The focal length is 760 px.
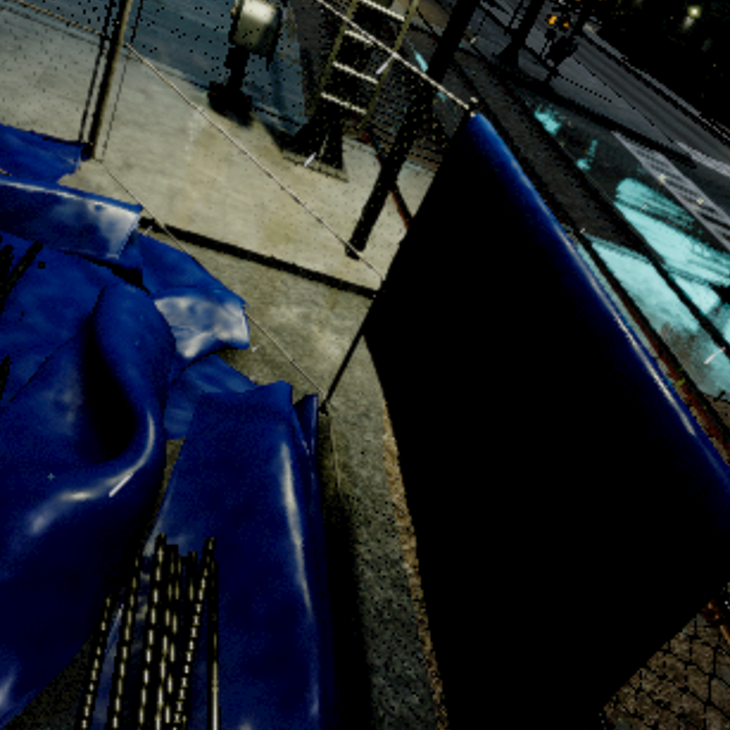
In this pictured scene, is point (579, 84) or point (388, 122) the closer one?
point (388, 122)

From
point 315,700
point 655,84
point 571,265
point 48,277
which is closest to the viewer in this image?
point 571,265

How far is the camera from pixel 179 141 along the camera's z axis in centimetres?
1076

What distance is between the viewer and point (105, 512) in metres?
4.87

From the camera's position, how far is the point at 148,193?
30.2 ft

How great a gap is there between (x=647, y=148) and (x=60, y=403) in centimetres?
2981

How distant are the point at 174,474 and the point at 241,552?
3.05 feet

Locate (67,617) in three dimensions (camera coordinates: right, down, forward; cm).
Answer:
(-168, 145, 459)

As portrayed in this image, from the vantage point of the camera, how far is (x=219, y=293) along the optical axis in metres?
7.84

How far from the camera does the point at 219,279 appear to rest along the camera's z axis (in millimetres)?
8623

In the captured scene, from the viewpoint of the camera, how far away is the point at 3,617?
438 centimetres

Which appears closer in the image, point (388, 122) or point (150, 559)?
point (150, 559)

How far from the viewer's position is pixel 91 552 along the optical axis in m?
4.76

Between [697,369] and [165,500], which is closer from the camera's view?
[165,500]

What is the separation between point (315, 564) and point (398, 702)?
1091 millimetres

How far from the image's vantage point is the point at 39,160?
343 inches

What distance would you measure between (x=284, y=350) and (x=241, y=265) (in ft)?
6.07

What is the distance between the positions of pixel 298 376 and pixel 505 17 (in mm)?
43069

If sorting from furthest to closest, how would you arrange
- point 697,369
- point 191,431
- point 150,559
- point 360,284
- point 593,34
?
1. point 593,34
2. point 697,369
3. point 360,284
4. point 191,431
5. point 150,559

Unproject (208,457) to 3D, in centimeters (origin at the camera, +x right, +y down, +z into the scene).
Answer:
(-119, 73, 613)

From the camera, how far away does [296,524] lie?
5.57 metres

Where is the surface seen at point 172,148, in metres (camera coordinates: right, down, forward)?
(-2.49, -2.88, 10.48)

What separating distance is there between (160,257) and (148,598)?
4238mm
